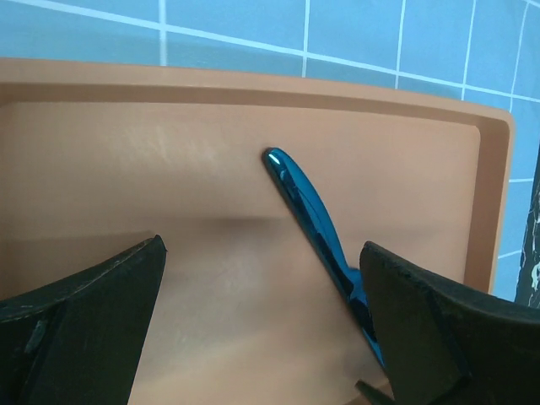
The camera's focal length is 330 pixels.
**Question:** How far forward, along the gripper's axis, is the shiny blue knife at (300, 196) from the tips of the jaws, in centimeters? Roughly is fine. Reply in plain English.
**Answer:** The axial distance from the jaws to the shiny blue knife at (300, 196) is 4 cm.

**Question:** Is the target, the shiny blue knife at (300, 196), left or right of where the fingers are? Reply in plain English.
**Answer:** For alignment with the shiny blue knife at (300, 196), the direction of travel is right.

